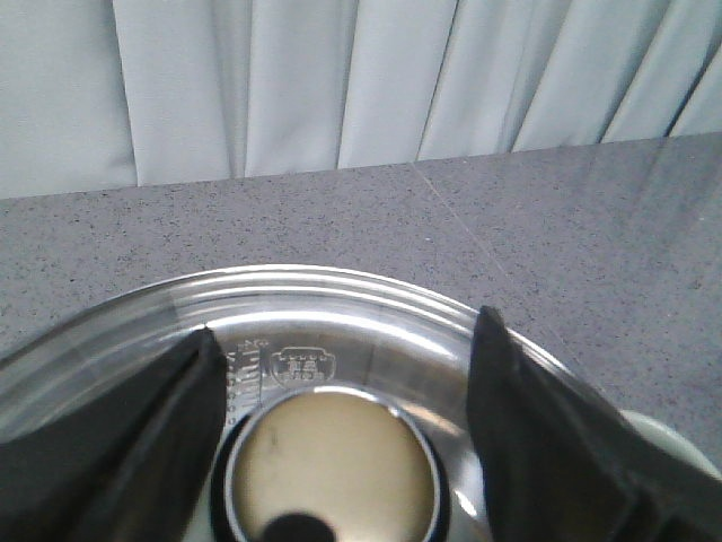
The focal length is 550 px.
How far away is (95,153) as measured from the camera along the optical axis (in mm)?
456

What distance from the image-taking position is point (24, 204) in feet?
1.477

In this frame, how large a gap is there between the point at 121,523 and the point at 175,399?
0.065 ft

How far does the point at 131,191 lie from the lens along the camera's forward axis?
0.483m

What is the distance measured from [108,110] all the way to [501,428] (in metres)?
0.429

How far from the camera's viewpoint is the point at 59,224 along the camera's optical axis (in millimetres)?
438

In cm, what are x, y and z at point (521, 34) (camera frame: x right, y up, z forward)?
(15.7, 20.8, 54.9)

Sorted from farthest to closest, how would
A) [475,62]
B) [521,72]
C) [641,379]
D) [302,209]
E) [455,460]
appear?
[521,72] > [475,62] > [302,209] > [641,379] > [455,460]

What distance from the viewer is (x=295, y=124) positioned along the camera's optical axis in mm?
516

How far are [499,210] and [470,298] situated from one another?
140 millimetres

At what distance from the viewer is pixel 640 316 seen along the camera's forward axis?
1.471 feet

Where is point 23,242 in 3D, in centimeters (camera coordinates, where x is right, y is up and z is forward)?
(-25.3, 0.3, 41.7)

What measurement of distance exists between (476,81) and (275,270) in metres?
0.409

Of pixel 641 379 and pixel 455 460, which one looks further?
pixel 641 379

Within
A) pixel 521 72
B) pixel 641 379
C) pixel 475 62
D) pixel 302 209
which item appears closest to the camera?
pixel 641 379

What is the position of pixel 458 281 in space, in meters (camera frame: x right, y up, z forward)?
(0.079, -0.029, 0.452)

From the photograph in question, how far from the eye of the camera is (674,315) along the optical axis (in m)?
0.455

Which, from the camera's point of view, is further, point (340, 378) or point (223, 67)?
point (223, 67)

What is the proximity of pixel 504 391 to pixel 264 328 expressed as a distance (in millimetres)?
139

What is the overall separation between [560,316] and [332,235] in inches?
7.73

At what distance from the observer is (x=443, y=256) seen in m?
0.474

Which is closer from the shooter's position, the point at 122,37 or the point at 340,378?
the point at 340,378

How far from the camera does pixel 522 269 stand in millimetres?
476
